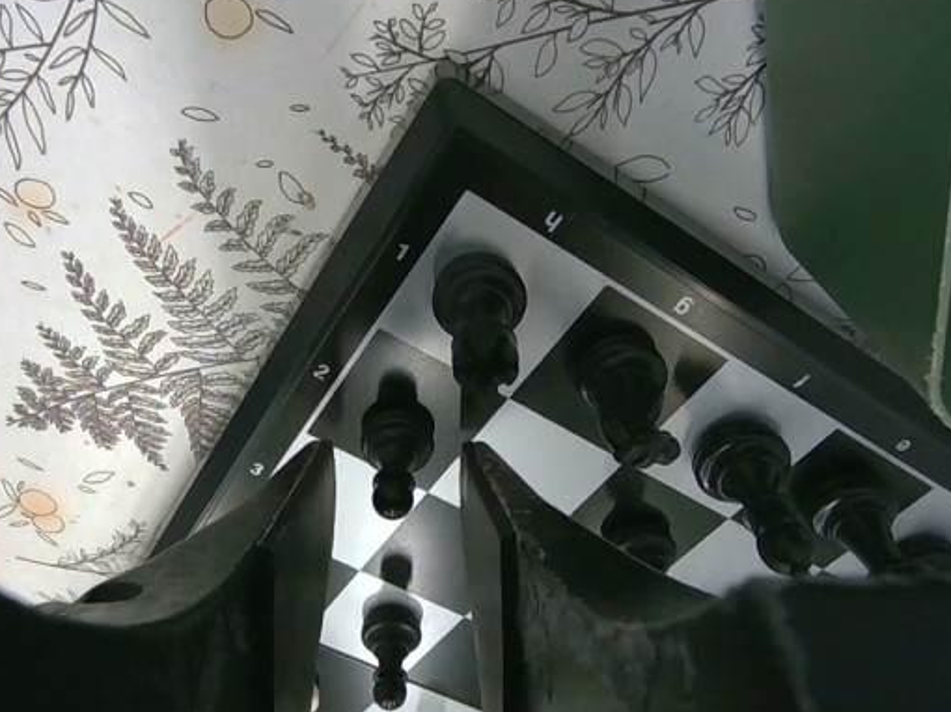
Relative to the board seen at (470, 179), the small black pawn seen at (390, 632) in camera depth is farther.
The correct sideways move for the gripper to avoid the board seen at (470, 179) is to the left.
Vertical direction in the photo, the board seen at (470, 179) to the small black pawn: down.
